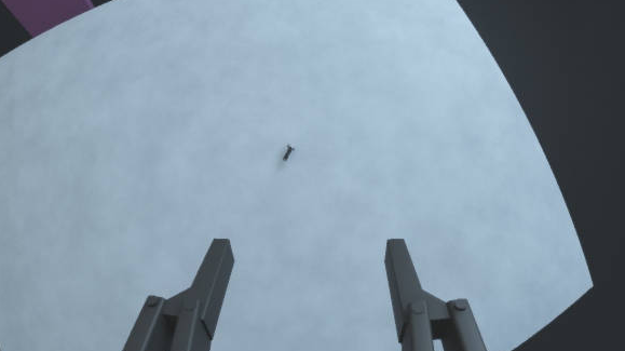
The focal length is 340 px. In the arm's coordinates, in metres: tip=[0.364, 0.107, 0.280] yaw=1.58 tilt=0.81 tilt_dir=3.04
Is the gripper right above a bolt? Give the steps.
Bolt: at (288, 151)
Spot straight below the gripper: (299, 260)
Error right in the picture ≈ -0.015 m
Error up in the picture ≈ 0.135 m
Picture right, in the arm's axes = (cos(yaw), sin(yaw)) = (cos(1.58), sin(1.58)) = (-0.009, 1.000)
Picture up, in the arm's axes = (-sin(yaw), cos(yaw)) = (-1.000, -0.009)
Move = error right × picture right + error up × picture up = -0.015 × (-0.009, 1.000) + 0.135 × (-1.000, -0.009) = (-0.135, -0.016) m
New position = tip + move = (0.364, 0.107) + (-0.135, -0.016) = (0.229, 0.091) m
Distance to move = √((-0.135)² + (-0.016)²) = 0.136 m
Lined up (within 0.02 m)? 0.136 ≥ 0.02, so no
